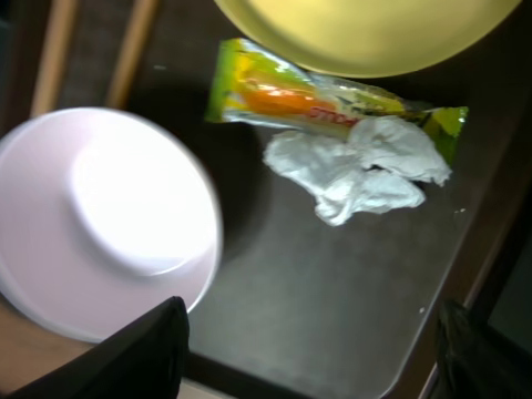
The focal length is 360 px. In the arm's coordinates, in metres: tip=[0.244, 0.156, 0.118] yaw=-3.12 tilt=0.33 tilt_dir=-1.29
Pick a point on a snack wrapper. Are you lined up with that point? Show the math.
Snack wrapper: at (272, 94)
Where the gripper would land: (325, 233)
Error right in the image ≈ -0.028 m
Error up in the image ≈ 0.078 m
Image right, in the arm's axes = (cos(yaw), sin(yaw)) = (cos(-3.12), sin(-3.12)) = (-1.000, -0.022)
Image up, in the arm's axes = (-sin(yaw), cos(yaw)) = (0.022, -1.000)
Move = error right * image right + error up * image up = -0.028 * (-1.000, -0.022) + 0.078 * (0.022, -1.000) = (0.030, -0.077) m
Target = tip + move = (0.244, 0.156) + (0.030, -0.077) = (0.274, 0.079) m
Distance to move = sqrt(0.030^2 + (-0.077)^2) = 0.083 m
Lined up (within 0.02 m)? 0.083 >= 0.02, so no
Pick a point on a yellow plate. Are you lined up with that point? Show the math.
Yellow plate: at (346, 38)
Where the gripper would land: (325, 233)
Error right in the image ≈ 0.010 m
Error up in the image ≈ 0.108 m
Image right, in the arm's axes = (cos(yaw), sin(yaw)) = (cos(-3.12), sin(-3.12)) = (-1.000, -0.022)
Image up, in the arm's axes = (-sin(yaw), cos(yaw)) = (0.022, -1.000)
Move = error right * image right + error up * image up = 0.010 * (-1.000, -0.022) + 0.108 * (0.022, -1.000) = (-0.008, -0.108) m
Target = tip + move = (0.244, 0.156) + (-0.008, -0.108) = (0.236, 0.048) m
Distance to move = sqrt((-0.008)^2 + (-0.108)^2) = 0.108 m
Lined up (within 0.02 m)? 0.108 >= 0.02, so no
